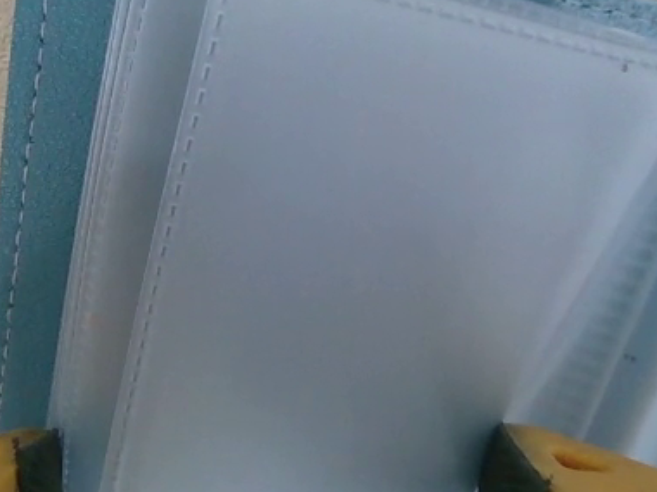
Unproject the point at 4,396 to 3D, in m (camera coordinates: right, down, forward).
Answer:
(-0.046, 0.021, 0.093)

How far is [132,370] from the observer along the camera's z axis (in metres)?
0.084

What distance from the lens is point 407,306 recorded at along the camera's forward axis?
0.279 ft

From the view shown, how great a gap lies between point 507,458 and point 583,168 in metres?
0.037

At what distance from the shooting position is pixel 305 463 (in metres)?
0.091

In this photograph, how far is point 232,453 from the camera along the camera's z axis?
8.9 centimetres

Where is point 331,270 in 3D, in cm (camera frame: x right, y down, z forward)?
(0.0, 0.3, 8.2)

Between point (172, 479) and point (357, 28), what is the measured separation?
0.201 feet

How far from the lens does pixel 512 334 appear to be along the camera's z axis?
89 mm

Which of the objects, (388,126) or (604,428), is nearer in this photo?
(388,126)

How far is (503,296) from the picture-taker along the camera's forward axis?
0.087 m

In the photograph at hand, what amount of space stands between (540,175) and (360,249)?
23 mm

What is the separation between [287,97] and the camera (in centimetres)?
7.5

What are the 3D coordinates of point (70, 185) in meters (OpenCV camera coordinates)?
(-0.032, -0.007, 0.081)

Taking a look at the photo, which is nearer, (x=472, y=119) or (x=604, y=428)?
(x=472, y=119)

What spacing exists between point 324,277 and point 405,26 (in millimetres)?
30

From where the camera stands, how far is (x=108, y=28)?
0.075 metres

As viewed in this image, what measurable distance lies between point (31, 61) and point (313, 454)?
0.200 feet

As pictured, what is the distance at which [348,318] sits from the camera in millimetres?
85

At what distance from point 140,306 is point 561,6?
60 millimetres
